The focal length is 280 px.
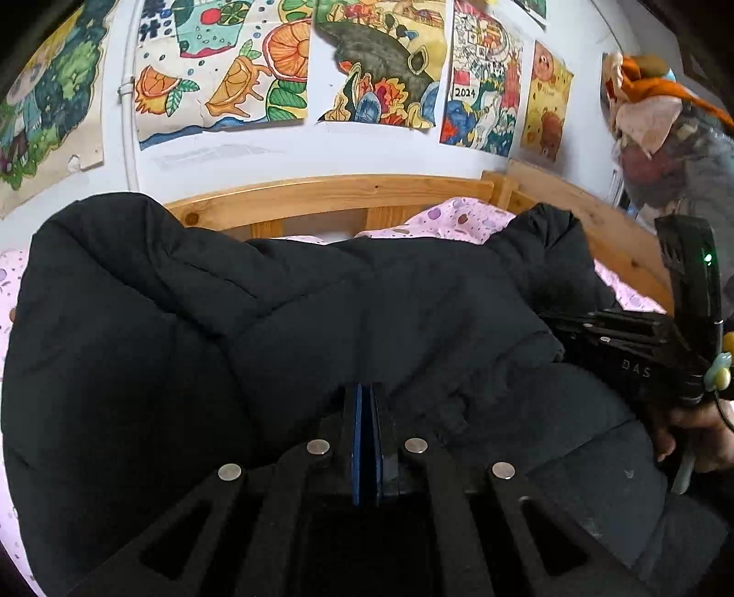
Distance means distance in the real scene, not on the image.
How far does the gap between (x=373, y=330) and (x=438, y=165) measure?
1.726 feet

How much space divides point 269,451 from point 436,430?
70 mm

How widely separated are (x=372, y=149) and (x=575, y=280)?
0.391 metres

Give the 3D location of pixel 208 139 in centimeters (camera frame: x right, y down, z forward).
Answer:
(-22.0, -25.6, 30.1)

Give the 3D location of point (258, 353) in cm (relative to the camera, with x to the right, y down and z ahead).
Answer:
(-4.6, 1.5, 11.8)

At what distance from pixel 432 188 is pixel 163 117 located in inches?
18.18

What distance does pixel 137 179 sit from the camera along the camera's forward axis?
10.84 inches

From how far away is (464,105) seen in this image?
1.446 feet

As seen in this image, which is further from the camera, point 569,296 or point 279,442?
point 569,296

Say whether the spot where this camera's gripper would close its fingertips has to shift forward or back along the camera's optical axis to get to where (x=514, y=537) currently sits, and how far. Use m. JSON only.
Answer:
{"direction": "back", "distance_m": 0.092}

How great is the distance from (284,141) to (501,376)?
425mm

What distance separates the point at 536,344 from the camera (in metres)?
0.131

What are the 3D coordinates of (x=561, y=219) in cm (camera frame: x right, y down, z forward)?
(22.5, -11.3, 25.0)

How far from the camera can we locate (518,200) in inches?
20.97

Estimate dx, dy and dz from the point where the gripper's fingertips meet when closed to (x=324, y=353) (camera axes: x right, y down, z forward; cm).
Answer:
(-1.7, -2.0, -0.8)

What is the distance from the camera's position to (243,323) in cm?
12.4

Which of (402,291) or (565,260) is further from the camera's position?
(565,260)

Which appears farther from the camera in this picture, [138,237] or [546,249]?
[546,249]

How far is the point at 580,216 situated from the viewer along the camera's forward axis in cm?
43.0

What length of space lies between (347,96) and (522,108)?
0.498m

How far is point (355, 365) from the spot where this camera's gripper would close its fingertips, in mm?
16

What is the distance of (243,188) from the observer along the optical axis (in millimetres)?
335

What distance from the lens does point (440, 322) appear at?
0.141 metres

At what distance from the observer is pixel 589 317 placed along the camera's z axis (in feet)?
0.517

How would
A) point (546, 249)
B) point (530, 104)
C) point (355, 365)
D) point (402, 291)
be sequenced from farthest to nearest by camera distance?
point (530, 104) > point (546, 249) > point (402, 291) > point (355, 365)

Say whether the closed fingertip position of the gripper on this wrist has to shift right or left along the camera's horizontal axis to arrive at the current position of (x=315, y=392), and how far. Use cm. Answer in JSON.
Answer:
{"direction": "left", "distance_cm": 2.0}

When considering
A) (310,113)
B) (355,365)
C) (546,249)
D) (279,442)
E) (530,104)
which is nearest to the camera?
(279,442)
